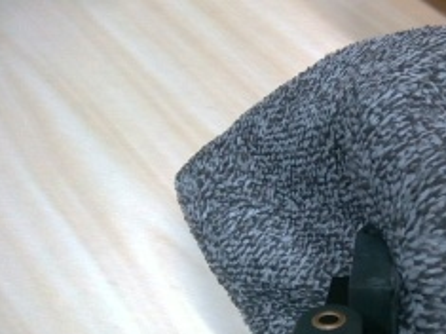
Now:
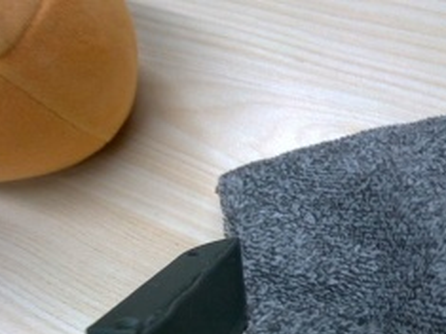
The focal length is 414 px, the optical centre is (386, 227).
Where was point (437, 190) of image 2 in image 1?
moved
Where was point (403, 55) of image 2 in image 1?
out of view
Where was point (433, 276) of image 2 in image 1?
moved
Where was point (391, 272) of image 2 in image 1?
moved
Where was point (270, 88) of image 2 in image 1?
out of view
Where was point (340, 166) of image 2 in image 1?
moved
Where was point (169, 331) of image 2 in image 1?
on the gripper
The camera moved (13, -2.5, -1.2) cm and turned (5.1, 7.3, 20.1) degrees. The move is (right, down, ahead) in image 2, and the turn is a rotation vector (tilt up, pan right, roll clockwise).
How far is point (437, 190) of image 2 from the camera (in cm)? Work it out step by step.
Match in image 1: it moved, so can't triangulate
Depth ≈ 13.8 cm
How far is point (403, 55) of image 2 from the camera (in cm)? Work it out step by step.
Match in image 1: out of view, so can't triangulate
Depth ≈ 21.9 cm
